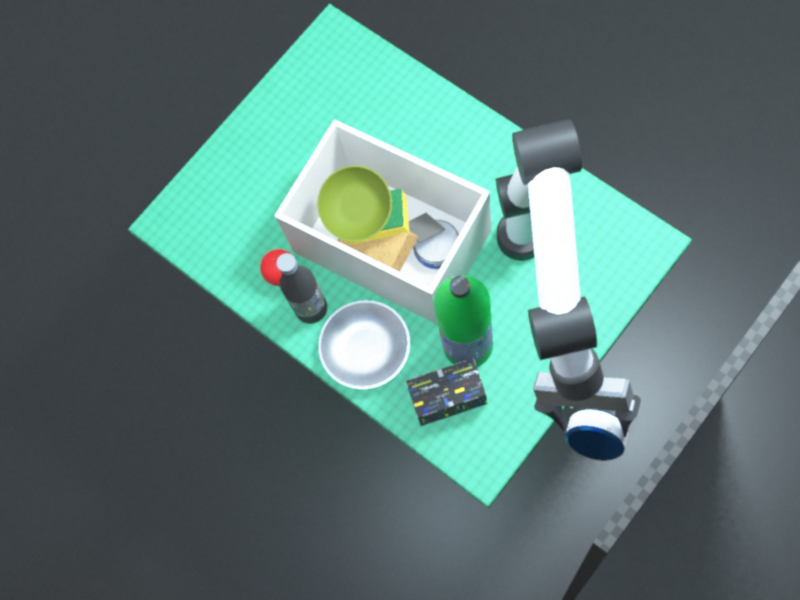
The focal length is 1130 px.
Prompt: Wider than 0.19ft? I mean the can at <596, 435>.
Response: Yes.

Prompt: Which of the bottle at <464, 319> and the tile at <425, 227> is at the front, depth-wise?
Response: bottle

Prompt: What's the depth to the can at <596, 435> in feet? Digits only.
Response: 5.2

